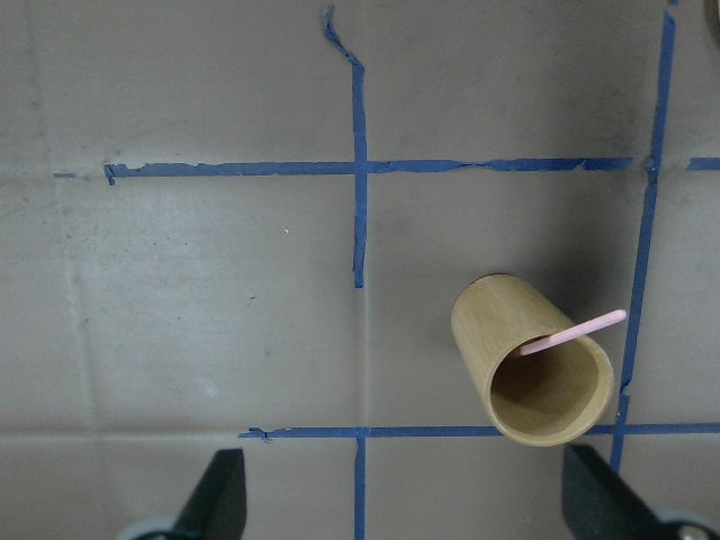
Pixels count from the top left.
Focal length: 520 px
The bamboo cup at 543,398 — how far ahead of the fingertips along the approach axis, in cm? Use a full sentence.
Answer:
The fingertips would draw level with the bamboo cup at 543,398 after a forward move of 21.8 cm.
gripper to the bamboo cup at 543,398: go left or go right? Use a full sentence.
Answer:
In this image, the bamboo cup at 543,398 sits on the gripper's right.
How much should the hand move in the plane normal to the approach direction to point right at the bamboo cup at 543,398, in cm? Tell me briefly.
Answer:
The gripper should go 12.1 cm right and 5.7 cm down.
